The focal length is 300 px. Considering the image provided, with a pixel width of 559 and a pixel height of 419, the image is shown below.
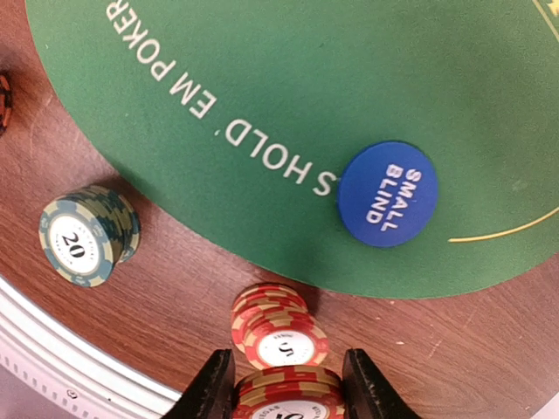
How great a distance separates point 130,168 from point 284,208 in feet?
0.232

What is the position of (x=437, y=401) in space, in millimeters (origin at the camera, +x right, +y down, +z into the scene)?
(132, 167, 193)

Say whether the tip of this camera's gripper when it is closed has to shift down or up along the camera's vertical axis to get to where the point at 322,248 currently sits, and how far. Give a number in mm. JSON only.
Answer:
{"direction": "up", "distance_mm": 36}

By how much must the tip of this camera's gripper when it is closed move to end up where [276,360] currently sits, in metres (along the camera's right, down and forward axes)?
(-0.005, 0.019, 0.037)

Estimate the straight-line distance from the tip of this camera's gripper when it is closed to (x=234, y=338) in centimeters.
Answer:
5.2

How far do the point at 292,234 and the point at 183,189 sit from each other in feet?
0.169

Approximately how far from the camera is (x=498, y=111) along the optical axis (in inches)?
4.59

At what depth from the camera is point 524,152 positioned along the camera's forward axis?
0.406 ft

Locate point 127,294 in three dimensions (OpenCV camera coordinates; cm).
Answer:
(-8.5, 4.8, 14.2)

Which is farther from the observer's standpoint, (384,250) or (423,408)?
(423,408)

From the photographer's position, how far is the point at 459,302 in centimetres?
15.5

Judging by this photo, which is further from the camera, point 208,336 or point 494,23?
point 208,336

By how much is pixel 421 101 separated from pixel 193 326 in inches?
6.37

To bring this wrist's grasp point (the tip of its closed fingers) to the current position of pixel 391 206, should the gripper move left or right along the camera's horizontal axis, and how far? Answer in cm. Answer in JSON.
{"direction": "right", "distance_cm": 4.6}

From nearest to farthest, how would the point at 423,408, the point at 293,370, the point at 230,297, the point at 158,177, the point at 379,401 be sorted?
the point at 379,401, the point at 293,370, the point at 158,177, the point at 230,297, the point at 423,408

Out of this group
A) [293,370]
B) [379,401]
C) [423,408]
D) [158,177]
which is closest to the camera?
[379,401]

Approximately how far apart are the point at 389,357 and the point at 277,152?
14.6cm

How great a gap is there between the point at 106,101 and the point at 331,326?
16.0 centimetres

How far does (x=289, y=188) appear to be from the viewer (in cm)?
12.5

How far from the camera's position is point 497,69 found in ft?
0.359

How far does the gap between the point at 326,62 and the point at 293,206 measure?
0.204 feet

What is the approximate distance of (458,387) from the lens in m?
0.189

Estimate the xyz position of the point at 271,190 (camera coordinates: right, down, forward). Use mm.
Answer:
(-5, -7, 125)

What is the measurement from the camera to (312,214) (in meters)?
0.129

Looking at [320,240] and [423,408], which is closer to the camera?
[320,240]

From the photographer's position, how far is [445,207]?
0.431 feet

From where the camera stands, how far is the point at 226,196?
125mm
